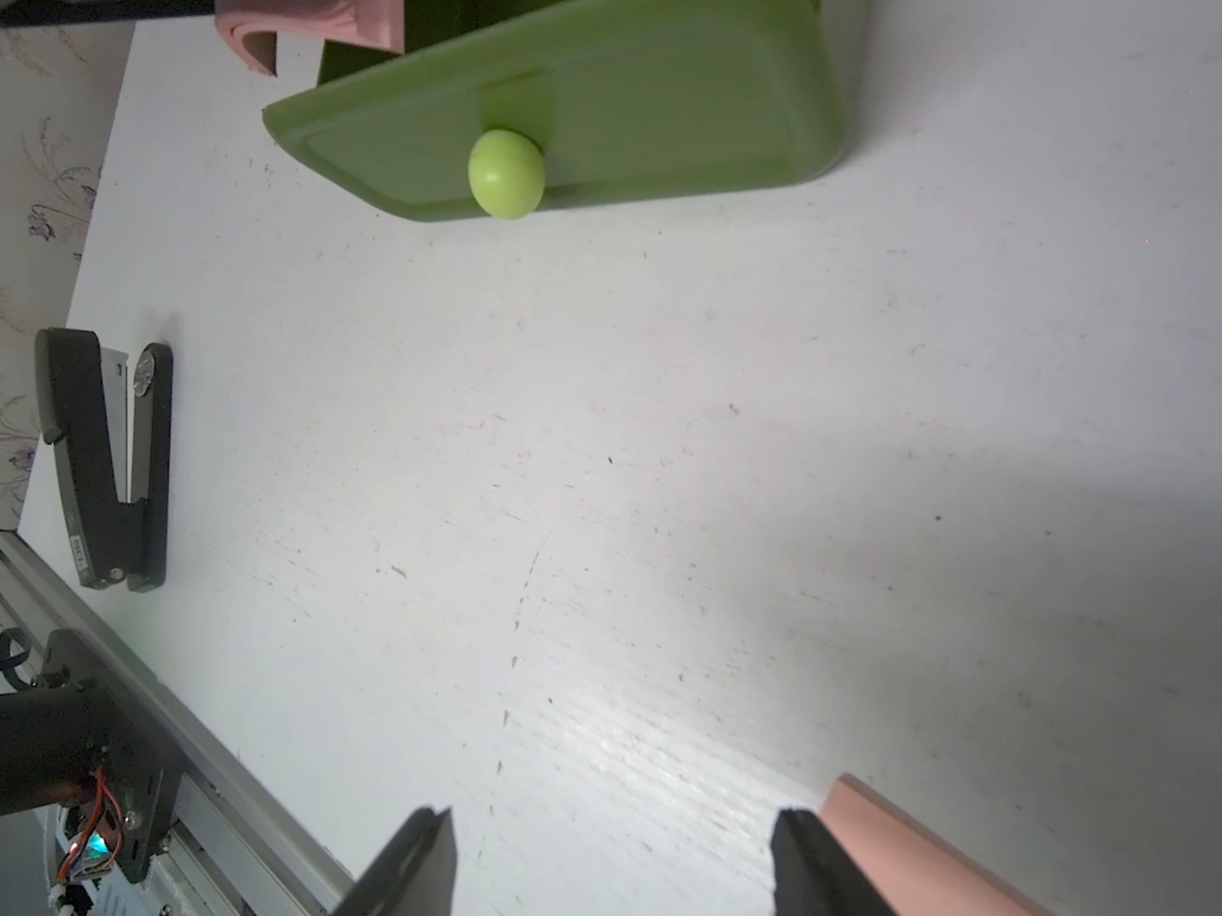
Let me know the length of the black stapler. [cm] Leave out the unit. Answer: 13.6
